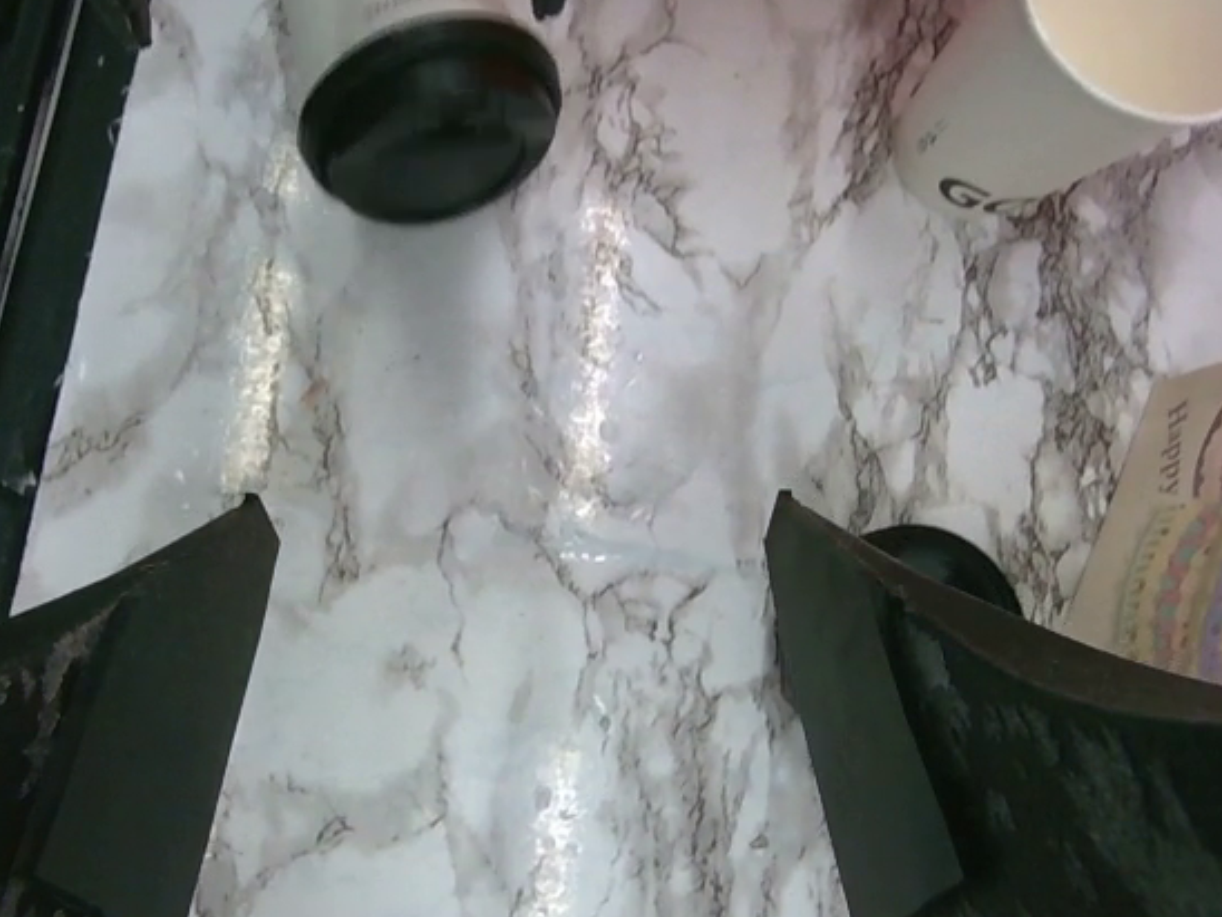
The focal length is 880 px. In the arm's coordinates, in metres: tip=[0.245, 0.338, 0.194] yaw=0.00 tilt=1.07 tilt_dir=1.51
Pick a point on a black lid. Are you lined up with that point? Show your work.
Black lid: pixel (429, 121)
Going straight down, the gripper lands at: (481, 564)
Gap right in the picture ≈ -0.018 m
Gap up in the picture ≈ 0.119 m
Picture right, in the arm's axes = (cos(yaw), sin(yaw)) = (cos(0.00), sin(0.00)) = (1.000, 0.000)
Picture up, in the arm's axes = (-sin(yaw), cos(yaw)) = (0.000, 1.000)
Move = gap right · picture right + gap up · picture up = -0.018 · (1.000, 0.000) + 0.119 · (0.000, 1.000) = (-0.018, 0.119) m
Goal = tip + move = (0.245, 0.338) + (-0.018, 0.119) = (0.227, 0.457) m
Length of the move = √((-0.018)² + 0.119²) = 0.120 m
Lined up (within 0.02 m)? 0.120 ≥ 0.02, so no
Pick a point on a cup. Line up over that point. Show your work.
Cup: pixel (1113, 36)
Going straight down, the gripper lands at: (481, 564)
Gap right in the picture ≈ 0.224 m
Gap up in the picture ≈ 0.183 m
Picture right, in the arm's axes = (cos(yaw), sin(yaw)) = (cos(0.00), sin(0.00)) = (1.000, 0.000)
Picture up, in the arm's axes = (-sin(yaw), cos(yaw)) = (0.000, 1.000)
Move = gap right · picture right + gap up · picture up = 0.224 · (1.000, 0.000) + 0.183 · (0.000, 1.000) = (0.224, 0.183) m
Goal = tip + move = (0.245, 0.338) + (0.224, 0.183) = (0.469, 0.521) m
Length of the move = √(0.224² + 0.183²) = 0.289 m
Lined up before the move (within 0.02 m)? 0.289 ≥ 0.02, so no
